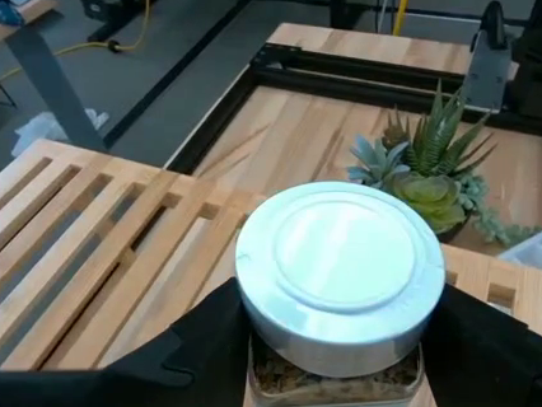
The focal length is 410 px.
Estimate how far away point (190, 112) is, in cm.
198.2
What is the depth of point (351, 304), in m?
0.08
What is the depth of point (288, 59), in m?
0.63
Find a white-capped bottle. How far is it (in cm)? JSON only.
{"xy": [340, 270], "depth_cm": 8.5}
